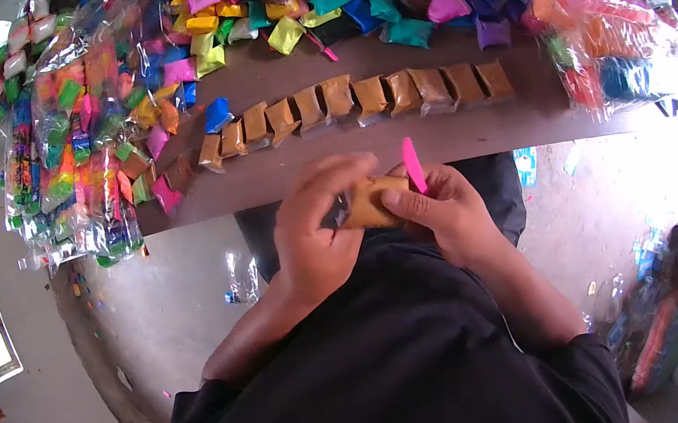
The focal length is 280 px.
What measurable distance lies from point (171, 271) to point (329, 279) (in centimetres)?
139.9

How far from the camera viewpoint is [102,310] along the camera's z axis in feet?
5.011

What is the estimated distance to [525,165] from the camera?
0.886 metres

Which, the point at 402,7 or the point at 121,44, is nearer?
the point at 402,7

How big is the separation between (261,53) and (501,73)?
367 millimetres

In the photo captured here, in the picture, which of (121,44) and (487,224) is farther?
(121,44)

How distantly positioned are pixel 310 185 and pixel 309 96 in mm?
203

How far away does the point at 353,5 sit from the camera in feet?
1.046

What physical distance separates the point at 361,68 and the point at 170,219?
0.430m

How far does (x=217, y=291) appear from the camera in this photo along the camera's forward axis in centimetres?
122.4

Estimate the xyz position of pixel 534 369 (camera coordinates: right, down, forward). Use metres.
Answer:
(0.195, 0.152, 0.186)

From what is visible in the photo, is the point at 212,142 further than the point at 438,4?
Yes

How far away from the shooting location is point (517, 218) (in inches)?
16.28

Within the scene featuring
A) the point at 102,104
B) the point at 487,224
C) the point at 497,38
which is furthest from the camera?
the point at 102,104

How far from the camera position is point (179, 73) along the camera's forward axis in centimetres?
38.3

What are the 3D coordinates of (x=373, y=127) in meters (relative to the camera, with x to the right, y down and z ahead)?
(0.049, -0.116, 0.369)

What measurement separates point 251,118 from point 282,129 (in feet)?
0.187

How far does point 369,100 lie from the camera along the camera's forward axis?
343 millimetres

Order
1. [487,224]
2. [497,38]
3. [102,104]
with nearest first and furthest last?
[487,224]
[497,38]
[102,104]

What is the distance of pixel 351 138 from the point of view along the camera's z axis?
37.7 centimetres

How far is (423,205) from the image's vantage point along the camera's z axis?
0.698ft

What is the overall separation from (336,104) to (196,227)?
1.097 metres

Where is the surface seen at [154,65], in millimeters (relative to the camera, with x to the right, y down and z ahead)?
(-333, -274, 370)
